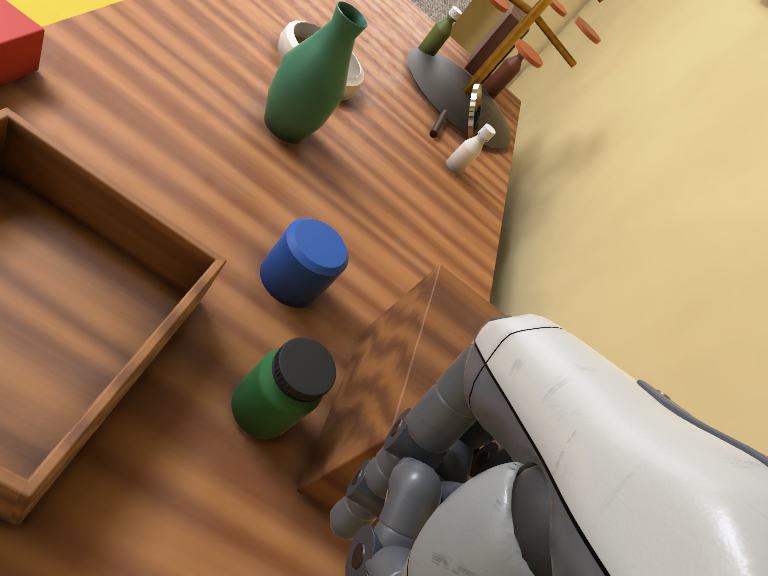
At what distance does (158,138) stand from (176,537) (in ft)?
1.332

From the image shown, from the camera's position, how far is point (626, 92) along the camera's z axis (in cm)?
117.5

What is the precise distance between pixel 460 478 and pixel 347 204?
1.839 feet

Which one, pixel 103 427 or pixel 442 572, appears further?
pixel 103 427

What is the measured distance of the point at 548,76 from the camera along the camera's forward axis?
187.8cm

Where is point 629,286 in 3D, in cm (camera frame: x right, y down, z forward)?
(35.4, -0.2, 72.9)

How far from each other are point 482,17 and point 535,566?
2.500 meters

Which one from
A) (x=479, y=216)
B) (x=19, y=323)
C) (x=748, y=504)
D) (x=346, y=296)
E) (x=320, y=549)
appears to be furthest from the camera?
(x=479, y=216)

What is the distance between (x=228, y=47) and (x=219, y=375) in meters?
0.511

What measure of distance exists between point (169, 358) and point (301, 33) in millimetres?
648

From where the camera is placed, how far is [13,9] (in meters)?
0.470

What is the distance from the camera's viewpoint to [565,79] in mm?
1664

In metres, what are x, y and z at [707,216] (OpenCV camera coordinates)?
(0.437, -0.096, 0.683)

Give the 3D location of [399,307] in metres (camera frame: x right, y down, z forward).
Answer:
(0.016, 0.020, 0.513)

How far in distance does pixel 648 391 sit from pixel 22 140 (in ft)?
1.537

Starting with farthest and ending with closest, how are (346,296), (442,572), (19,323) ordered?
1. (346,296)
2. (19,323)
3. (442,572)

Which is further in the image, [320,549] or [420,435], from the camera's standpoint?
[320,549]

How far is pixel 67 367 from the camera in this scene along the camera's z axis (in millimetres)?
376

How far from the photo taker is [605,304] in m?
0.750

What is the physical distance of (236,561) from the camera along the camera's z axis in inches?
14.87

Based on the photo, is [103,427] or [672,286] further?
[672,286]

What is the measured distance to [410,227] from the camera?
0.749 metres

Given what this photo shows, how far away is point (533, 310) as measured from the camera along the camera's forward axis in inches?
36.00
